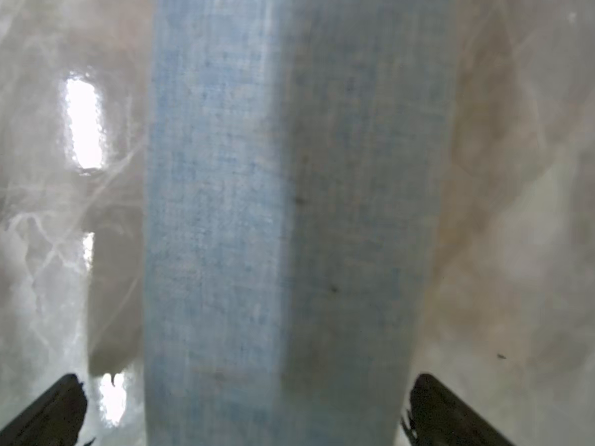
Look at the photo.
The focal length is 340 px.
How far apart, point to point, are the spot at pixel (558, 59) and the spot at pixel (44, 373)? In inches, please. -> Approximately 6.5 in.
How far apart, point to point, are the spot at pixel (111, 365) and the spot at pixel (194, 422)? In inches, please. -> Approximately 1.5 in.
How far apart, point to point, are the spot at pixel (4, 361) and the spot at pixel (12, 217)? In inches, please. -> Approximately 1.7 in.
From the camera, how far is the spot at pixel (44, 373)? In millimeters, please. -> 92 mm, roughly.
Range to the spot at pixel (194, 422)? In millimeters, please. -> 76 mm from the camera.
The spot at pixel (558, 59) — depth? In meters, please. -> Roughly 0.100 m from the viewpoint.
